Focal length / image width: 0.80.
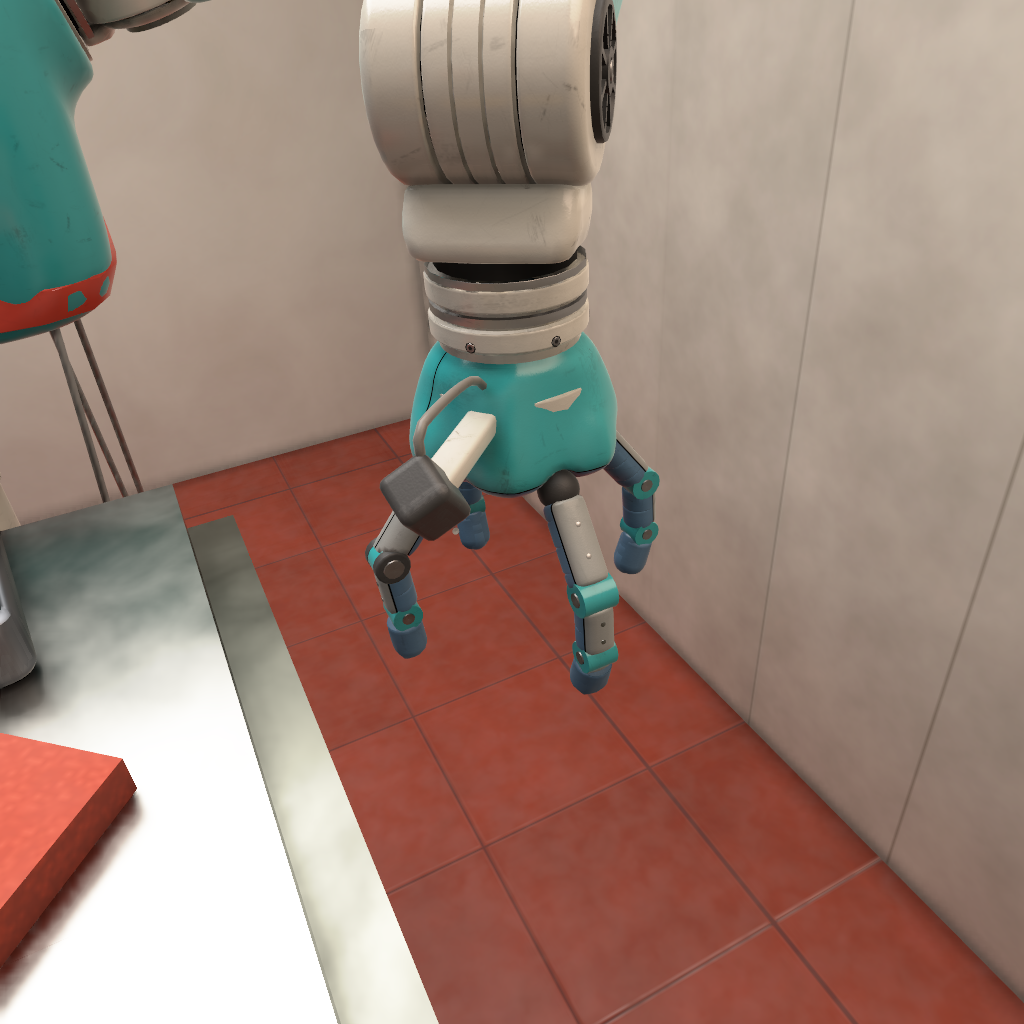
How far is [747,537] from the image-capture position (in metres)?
1.264

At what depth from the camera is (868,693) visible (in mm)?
1121

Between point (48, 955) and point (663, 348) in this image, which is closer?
point (48, 955)

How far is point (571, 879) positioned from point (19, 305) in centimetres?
102.3

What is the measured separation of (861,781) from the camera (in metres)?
1.191

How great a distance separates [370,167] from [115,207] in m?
0.602

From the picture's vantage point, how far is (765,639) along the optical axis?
130.1 centimetres

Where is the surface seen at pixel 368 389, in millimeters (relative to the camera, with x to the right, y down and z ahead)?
(-408, -349, 2351)

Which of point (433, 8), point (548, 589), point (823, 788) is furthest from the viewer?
point (548, 589)

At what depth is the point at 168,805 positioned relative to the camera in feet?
1.040

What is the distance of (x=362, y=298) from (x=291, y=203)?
0.301 m

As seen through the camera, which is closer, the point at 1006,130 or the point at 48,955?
the point at 48,955

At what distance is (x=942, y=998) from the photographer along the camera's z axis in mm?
1042

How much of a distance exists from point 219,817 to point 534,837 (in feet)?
3.414

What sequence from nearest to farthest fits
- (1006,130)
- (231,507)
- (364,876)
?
(364,876) < (1006,130) < (231,507)

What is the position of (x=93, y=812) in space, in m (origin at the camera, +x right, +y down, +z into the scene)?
(-0.153, 0.110, 0.302)

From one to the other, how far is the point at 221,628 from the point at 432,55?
1.084ft

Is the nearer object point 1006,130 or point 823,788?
point 1006,130

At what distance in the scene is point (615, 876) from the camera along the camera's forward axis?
120.6 cm

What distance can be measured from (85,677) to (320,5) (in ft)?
6.281

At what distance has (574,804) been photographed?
131.2cm

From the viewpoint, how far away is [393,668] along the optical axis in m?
1.590

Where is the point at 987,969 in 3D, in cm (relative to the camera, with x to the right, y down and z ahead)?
(61.5, 59.1, 106.8)
